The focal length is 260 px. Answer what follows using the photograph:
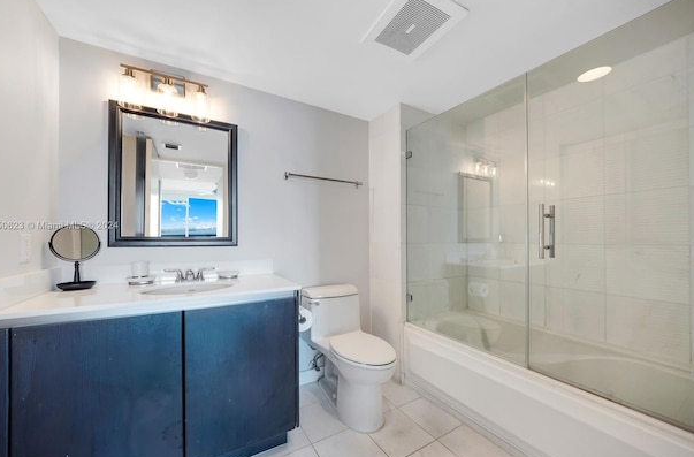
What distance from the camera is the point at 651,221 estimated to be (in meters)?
1.49

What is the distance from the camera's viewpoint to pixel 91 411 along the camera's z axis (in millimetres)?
991

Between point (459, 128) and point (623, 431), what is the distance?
1.99 m

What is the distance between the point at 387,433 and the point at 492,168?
6.70 feet

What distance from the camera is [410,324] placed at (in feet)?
6.73

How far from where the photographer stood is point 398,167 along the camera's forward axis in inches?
82.5

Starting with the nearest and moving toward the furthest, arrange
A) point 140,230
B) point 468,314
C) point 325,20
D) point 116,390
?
1. point 116,390
2. point 325,20
3. point 140,230
4. point 468,314

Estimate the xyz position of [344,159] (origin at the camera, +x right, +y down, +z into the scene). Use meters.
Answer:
(-0.02, -0.58, 2.23)

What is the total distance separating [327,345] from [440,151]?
1.74 m

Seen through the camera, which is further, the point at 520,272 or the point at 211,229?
the point at 520,272

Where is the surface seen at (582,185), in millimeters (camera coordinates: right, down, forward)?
(1549, -282, 1788)

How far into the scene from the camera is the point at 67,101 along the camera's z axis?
4.43ft

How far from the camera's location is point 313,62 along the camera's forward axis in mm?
1583

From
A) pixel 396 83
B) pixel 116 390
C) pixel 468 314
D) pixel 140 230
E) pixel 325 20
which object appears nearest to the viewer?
pixel 116 390

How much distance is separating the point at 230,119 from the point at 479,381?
2255 mm

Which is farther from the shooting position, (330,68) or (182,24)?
(330,68)

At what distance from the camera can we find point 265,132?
1884 mm

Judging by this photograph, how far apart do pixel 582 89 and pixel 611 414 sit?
1.78 m

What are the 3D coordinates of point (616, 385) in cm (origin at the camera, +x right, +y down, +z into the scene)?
(145, 84, 148)

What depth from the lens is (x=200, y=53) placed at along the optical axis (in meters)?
1.48

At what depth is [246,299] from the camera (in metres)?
1.30

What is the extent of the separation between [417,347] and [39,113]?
2.48 meters

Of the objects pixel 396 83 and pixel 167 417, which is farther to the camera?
pixel 396 83
